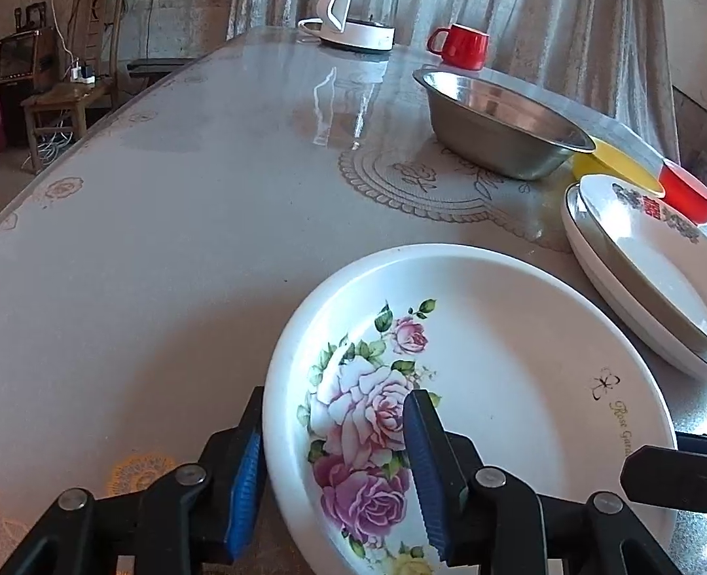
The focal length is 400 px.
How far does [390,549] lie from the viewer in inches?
3.80

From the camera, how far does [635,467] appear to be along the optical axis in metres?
0.095

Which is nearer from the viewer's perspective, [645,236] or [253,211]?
[253,211]

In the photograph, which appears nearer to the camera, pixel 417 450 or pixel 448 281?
pixel 417 450

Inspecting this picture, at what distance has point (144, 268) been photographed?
16.4cm

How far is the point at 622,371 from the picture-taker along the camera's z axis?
0.454 ft

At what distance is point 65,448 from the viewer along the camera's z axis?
99 millimetres

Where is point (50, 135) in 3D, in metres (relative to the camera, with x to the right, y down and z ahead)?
(-1.702, -0.874, 1.672)

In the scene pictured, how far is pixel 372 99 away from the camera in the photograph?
400 mm

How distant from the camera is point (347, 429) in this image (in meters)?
0.121

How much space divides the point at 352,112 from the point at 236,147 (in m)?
0.142

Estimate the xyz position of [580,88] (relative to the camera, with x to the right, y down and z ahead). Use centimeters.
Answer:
(108.0, -94.1, 151.6)

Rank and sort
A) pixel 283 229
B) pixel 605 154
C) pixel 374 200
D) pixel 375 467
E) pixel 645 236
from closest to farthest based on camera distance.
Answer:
pixel 375 467 → pixel 283 229 → pixel 374 200 → pixel 645 236 → pixel 605 154

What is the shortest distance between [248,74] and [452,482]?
0.458 meters

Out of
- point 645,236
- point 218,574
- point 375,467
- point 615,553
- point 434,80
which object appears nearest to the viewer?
point 615,553

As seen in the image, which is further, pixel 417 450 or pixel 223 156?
pixel 223 156

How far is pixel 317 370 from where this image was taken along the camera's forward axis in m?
0.123

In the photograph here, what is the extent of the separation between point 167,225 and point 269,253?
0.057 metres

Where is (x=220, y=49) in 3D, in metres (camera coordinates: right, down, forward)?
(-0.195, -0.358, 0.504)

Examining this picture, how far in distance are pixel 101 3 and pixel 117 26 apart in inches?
7.23

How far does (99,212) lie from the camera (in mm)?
187

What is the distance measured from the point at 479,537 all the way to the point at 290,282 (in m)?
0.132

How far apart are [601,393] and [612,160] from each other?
350 millimetres
